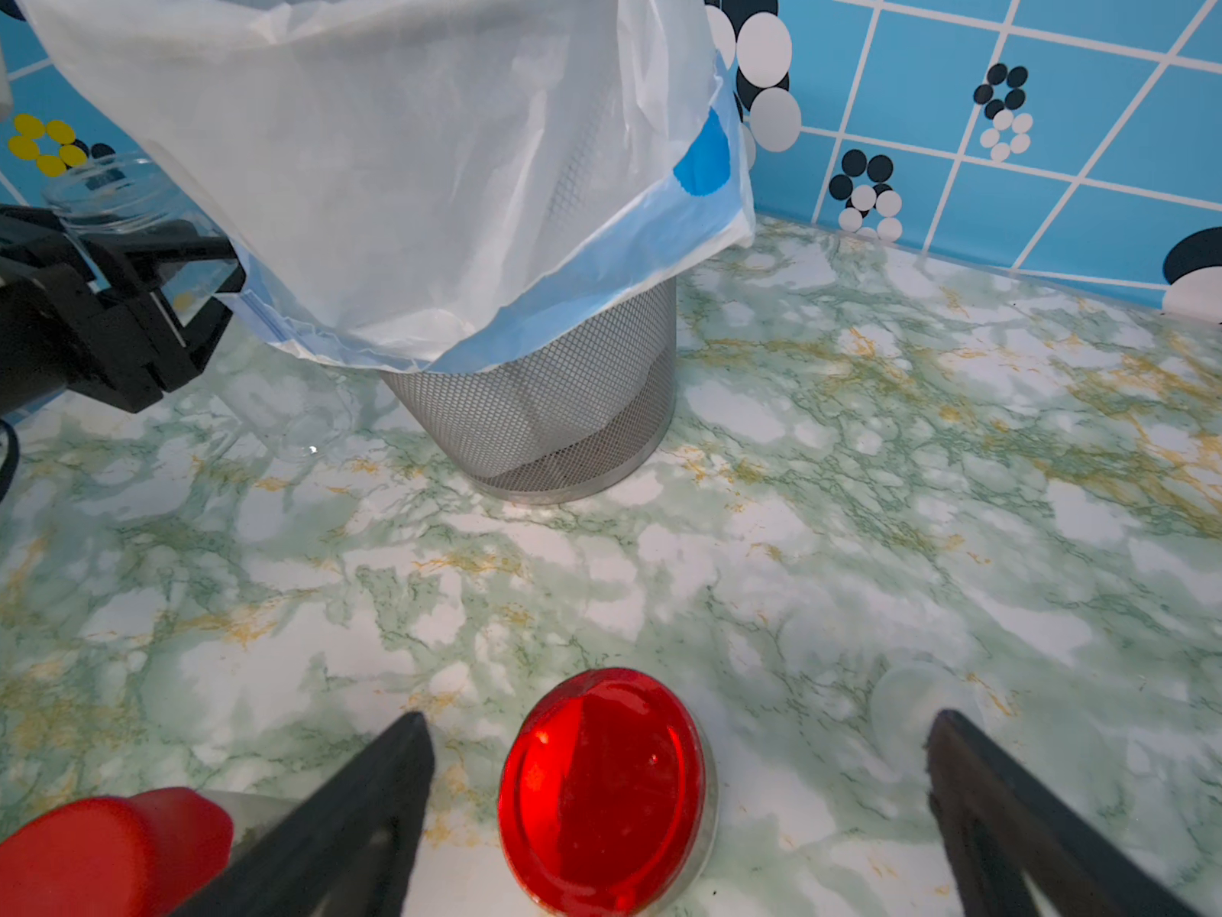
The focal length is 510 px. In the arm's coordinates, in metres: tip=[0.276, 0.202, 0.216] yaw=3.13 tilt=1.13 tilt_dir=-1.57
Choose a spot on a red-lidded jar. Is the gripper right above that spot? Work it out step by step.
Red-lidded jar: pixel (607, 793)
Spot straight below the gripper: (677, 792)
Gap right in the image ~ -0.021 m
Gap up in the image ~ 0.000 m
Image right, in the arm's axes = (cos(yaw), sin(yaw)) = (cos(3.13), sin(3.13)) = (-1.000, 0.012)
Image up, in the arm's axes = (-sin(yaw), cos(yaw)) = (-0.012, -1.000)
Move = gap right * image right + gap up * image up = -0.021 * (-1.000, 0.012) + 0.000 * (-0.012, -1.000) = (0.021, 0.000) m
Target = tip + move = (0.276, 0.202) + (0.021, 0.000) = (0.297, 0.202) m
Distance to move = sqrt(0.021**2 + 0.000**2) = 0.021 m
Lined up (within 0.02 m)? 0.021 >= 0.02, so no
